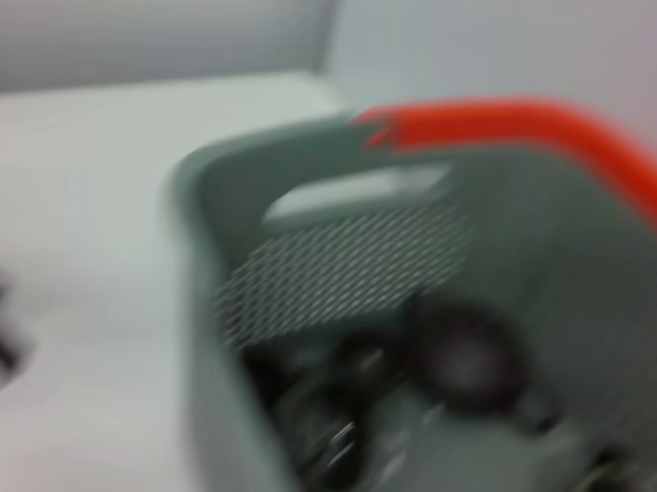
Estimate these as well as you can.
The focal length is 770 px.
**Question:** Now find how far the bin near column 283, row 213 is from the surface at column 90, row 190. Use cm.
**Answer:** Just about 22.3 cm.

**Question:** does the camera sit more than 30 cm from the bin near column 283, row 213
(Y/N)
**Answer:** Y

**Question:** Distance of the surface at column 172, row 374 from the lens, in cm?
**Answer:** Approximately 47.9 cm.

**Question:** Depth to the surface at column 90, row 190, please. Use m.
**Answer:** Maybe 0.577 m.

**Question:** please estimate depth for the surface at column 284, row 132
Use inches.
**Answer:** About 14.7 in from the camera.

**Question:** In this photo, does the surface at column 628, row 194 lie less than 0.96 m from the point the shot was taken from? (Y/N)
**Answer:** Y

